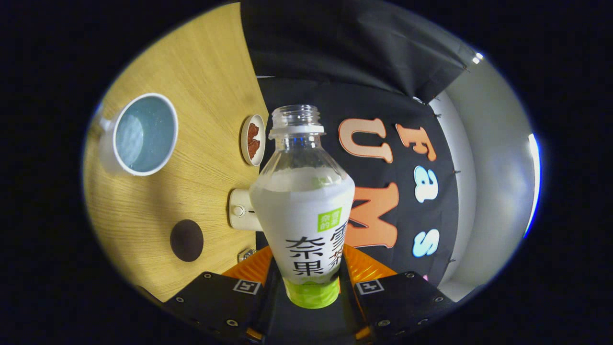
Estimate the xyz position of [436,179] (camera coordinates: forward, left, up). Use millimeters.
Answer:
(756, -791, -9)

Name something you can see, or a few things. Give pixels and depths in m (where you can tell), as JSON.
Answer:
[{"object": "bottle", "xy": [303, 211], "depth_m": 0.068}, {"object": "table", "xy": [201, 72]}, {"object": "knob", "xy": [239, 210], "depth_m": 0.370}, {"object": "dark round coaster", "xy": [186, 240]}, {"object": "small dish", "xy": [253, 140]}, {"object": "cup", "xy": [144, 134]}]

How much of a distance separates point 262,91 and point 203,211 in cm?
88.4

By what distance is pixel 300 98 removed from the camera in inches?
31.79

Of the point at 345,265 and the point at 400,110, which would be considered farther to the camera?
the point at 400,110

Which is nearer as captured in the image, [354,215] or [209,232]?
[209,232]

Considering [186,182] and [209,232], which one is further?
[209,232]

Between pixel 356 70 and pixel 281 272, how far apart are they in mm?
1102

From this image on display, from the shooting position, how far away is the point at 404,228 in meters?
0.641

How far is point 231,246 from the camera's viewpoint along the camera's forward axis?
1.218 feet

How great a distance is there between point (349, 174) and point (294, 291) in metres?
0.628

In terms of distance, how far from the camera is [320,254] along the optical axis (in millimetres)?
82

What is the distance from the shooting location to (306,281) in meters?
0.093

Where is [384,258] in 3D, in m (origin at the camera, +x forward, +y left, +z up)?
(0.594, -0.350, -0.431)

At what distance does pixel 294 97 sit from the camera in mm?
809

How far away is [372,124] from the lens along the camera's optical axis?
0.792 meters

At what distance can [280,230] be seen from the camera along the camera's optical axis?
7.5cm

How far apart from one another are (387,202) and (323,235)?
0.692 m
